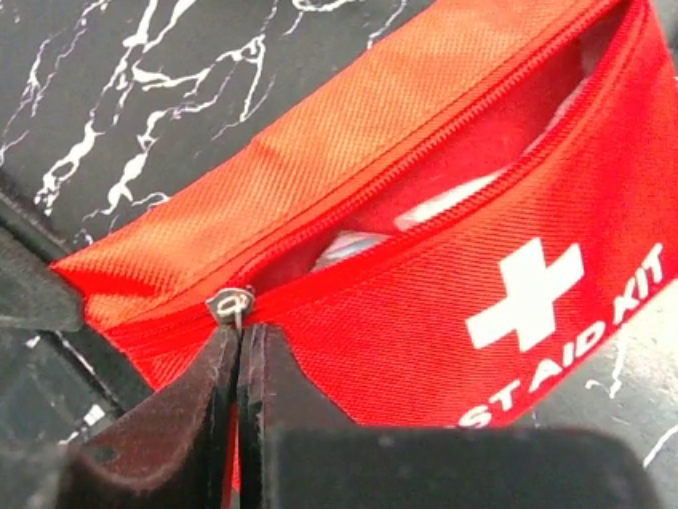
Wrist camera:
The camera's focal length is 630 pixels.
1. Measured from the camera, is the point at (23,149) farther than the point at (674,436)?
yes
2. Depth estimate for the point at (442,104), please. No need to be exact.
Estimated at 6 in.
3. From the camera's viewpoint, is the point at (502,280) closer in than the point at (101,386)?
yes
